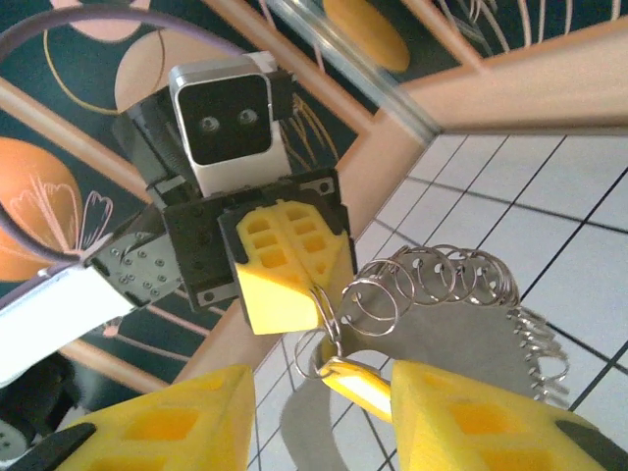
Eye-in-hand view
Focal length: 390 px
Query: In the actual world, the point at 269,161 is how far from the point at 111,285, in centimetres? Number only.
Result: 16.5
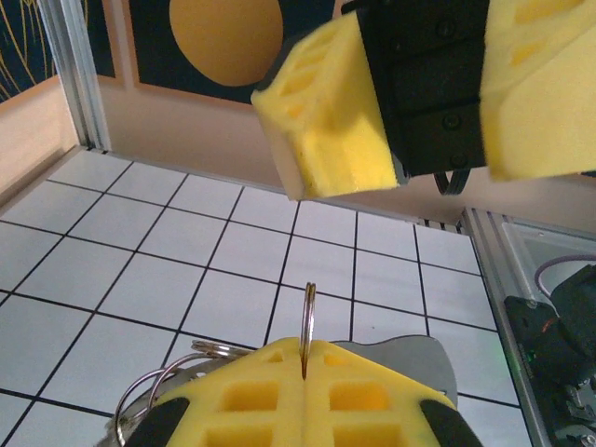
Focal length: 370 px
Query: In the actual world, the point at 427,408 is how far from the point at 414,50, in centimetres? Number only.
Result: 11.3
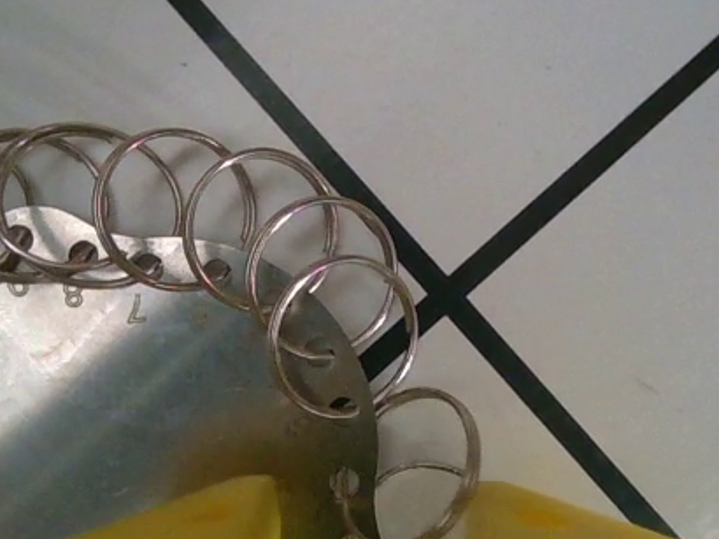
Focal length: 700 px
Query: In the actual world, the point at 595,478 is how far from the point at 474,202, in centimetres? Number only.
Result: 4.4
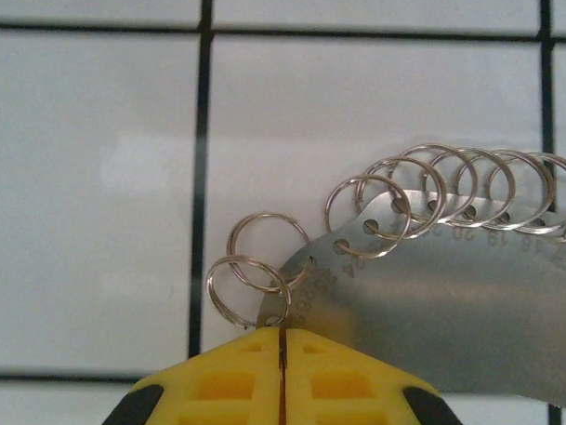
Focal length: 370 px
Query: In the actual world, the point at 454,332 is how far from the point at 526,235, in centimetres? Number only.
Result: 3.4
